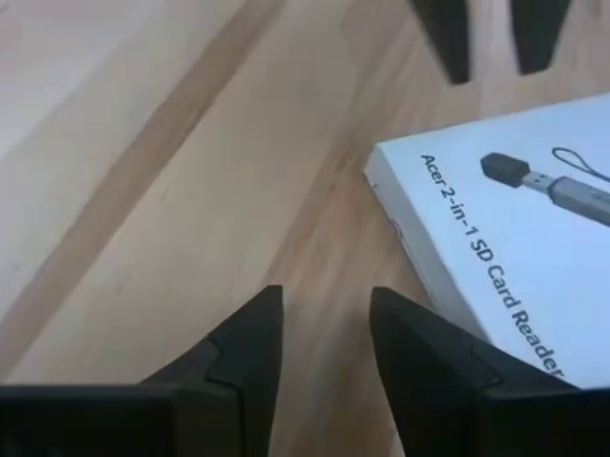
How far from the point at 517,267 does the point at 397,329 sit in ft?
0.143

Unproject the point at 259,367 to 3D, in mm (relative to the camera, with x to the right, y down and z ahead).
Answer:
(-8, 24, 70)

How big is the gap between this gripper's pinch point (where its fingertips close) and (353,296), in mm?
7

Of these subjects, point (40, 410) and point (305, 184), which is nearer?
point (40, 410)

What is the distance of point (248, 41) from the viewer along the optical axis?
15.0 cm

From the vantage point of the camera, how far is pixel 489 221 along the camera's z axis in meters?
0.114

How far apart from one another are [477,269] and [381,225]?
2.8 centimetres

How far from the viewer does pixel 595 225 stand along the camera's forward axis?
118mm

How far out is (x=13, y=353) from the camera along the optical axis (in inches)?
3.45

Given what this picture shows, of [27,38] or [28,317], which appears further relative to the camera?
[27,38]

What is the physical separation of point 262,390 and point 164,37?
0.127 m

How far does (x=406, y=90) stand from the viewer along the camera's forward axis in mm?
149

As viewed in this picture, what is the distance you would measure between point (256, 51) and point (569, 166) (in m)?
0.109

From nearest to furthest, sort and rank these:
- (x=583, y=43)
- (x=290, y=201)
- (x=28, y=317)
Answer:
(x=28, y=317), (x=290, y=201), (x=583, y=43)

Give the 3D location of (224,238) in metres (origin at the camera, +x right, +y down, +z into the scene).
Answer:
(-0.021, 0.002, 0.108)

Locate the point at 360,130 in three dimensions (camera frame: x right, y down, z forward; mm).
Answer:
(18, -32, 137)

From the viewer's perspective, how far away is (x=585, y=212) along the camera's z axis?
0.392 ft

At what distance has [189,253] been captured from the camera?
0.105m

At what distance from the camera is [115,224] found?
4.10 inches

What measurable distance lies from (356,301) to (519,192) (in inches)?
2.23

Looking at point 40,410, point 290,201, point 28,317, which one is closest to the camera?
point 40,410

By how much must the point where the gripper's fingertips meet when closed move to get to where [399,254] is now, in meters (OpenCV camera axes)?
(0.020, -0.012, 0.008)

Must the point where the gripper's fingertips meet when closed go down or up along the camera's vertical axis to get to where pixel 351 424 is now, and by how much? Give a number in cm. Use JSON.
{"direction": "down", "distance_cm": 2.6}

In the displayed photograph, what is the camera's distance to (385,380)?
0.095m

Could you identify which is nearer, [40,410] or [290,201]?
[40,410]

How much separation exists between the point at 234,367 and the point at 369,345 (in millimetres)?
49

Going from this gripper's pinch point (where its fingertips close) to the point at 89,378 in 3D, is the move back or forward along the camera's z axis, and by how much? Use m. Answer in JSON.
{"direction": "back", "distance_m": 0.019}
